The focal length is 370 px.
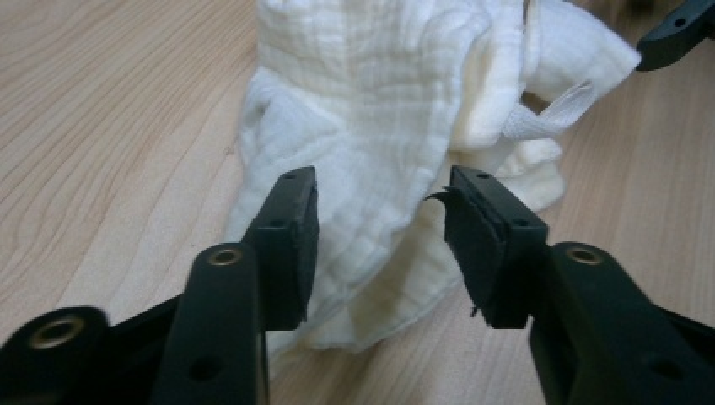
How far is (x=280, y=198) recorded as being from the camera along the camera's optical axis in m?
0.086

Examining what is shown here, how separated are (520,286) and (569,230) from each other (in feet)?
0.292

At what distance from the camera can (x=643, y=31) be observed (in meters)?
0.205

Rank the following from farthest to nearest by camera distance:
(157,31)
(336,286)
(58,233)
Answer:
(157,31), (58,233), (336,286)

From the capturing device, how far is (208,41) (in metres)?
0.175

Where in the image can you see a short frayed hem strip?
[553, 115]

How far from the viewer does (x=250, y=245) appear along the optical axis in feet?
0.240

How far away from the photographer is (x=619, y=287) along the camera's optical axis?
6.1 cm

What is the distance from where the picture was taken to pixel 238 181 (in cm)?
14.3

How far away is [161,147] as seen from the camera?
0.148 meters

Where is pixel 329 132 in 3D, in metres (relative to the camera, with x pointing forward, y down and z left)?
(0.134, -0.026, 0.010)

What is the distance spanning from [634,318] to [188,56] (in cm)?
18.8

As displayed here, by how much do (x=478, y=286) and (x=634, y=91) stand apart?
0.556 ft

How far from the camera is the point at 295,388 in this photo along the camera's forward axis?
11.4 centimetres

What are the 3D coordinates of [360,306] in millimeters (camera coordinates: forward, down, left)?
(116, 33, -1)

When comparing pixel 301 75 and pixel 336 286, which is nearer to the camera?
pixel 336 286

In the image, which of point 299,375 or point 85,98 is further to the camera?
point 85,98

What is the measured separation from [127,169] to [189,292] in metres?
0.106
